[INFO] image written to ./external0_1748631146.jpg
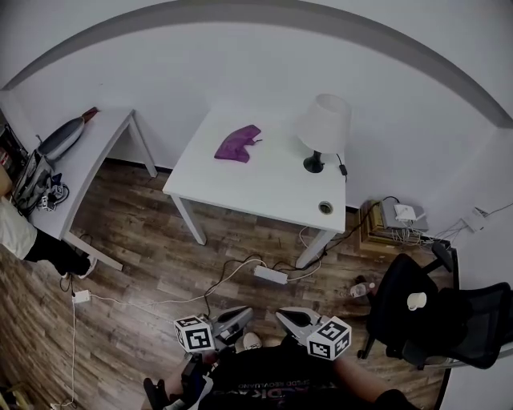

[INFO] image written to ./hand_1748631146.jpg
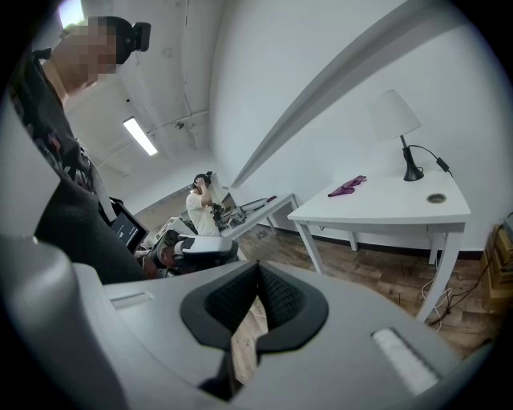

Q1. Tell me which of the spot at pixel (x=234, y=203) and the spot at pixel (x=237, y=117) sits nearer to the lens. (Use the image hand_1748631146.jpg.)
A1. spot at pixel (x=237, y=117)

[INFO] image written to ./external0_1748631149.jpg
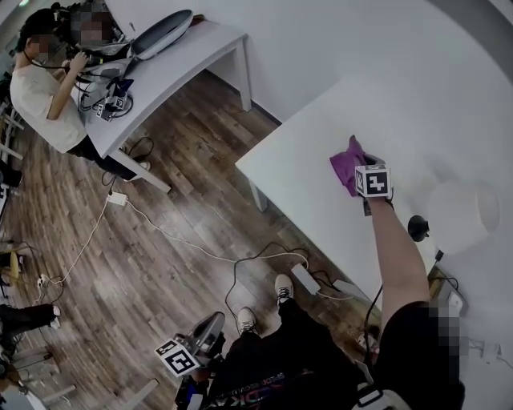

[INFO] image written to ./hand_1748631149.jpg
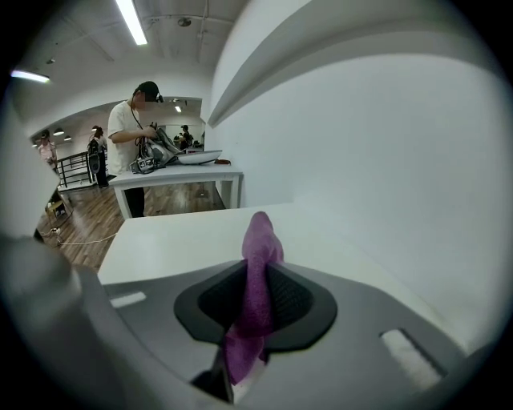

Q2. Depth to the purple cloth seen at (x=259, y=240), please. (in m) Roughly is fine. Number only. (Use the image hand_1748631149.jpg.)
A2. 0.1

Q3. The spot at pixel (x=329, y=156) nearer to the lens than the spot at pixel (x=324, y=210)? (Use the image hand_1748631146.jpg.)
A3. no

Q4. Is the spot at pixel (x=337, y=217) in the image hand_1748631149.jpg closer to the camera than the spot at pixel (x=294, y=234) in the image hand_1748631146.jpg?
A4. yes

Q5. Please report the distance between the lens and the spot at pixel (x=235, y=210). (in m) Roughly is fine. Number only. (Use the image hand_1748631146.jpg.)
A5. 1.6

